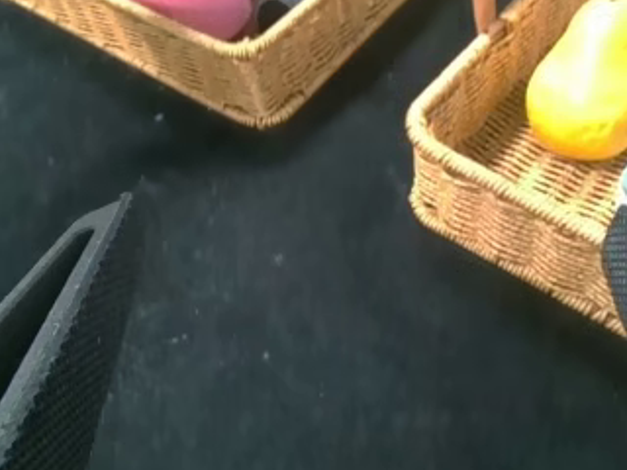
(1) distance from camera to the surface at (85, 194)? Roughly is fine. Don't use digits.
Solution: forty-three centimetres
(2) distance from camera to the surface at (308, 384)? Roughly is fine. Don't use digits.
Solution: thirty-three centimetres
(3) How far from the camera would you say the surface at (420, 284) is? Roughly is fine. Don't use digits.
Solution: thirty-five centimetres
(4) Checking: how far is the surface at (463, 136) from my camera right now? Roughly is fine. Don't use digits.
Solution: thirty-nine centimetres
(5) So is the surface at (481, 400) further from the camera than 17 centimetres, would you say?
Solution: yep
